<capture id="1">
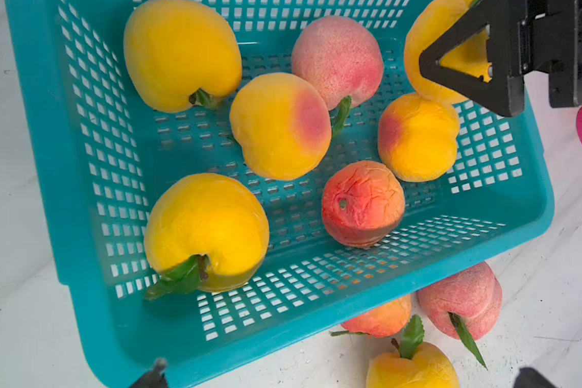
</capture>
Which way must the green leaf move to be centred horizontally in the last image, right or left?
left
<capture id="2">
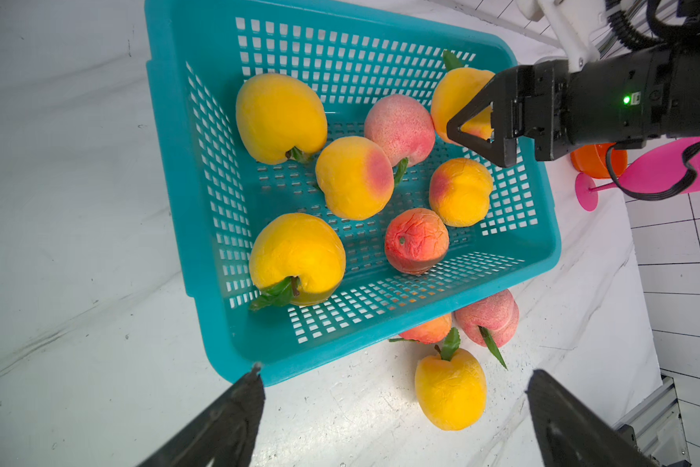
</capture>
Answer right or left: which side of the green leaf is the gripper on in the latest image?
left
